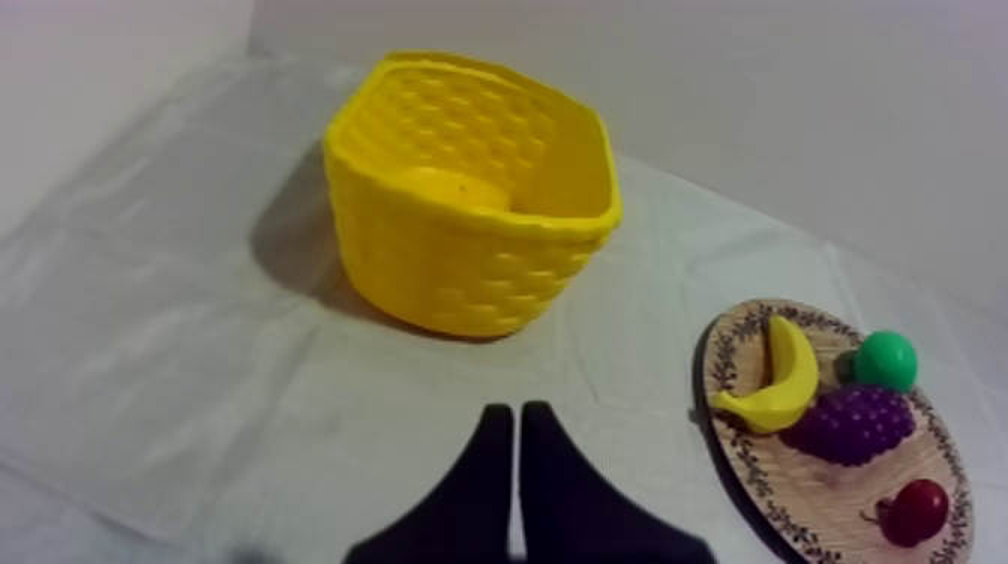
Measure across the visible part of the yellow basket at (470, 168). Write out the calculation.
Actual span ~ 17.2 cm
Edge pixels: (326, 137), (590, 254)
Span in the image = sqrt((590 - 326)**2 + (254 - 137)**2) = 289 px
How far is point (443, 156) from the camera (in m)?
0.516
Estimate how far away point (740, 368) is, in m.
0.433
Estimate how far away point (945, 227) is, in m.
0.654
